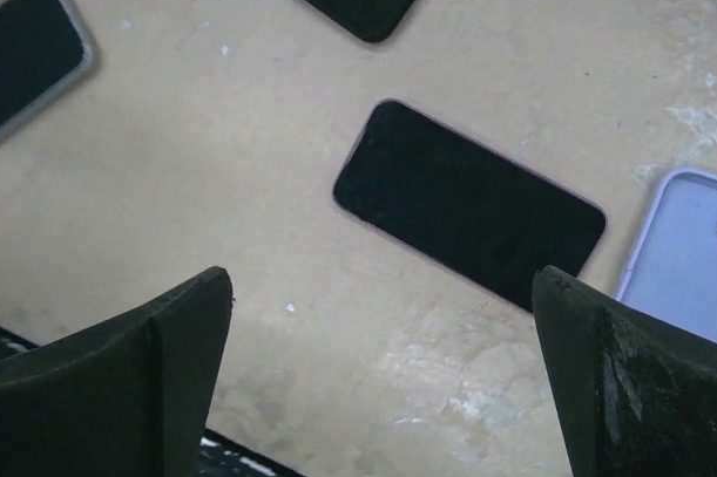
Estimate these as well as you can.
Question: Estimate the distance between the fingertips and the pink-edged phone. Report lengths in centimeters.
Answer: I estimate 14.9 cm.

